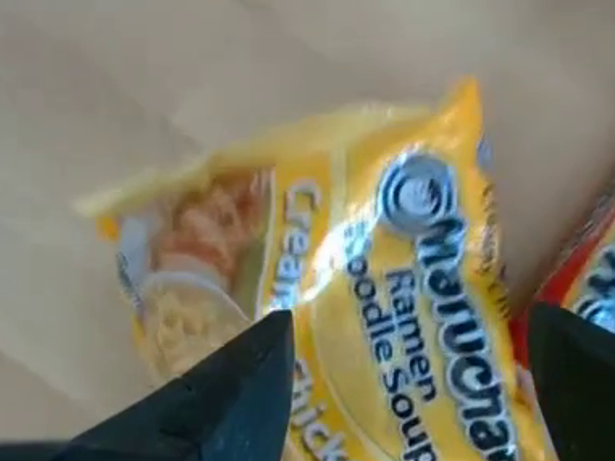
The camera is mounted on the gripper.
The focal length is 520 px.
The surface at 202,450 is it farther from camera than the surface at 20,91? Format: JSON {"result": false}
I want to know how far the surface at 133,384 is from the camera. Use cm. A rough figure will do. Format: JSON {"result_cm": 17}
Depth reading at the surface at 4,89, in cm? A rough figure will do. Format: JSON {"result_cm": 18}
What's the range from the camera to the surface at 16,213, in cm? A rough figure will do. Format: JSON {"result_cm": 18}
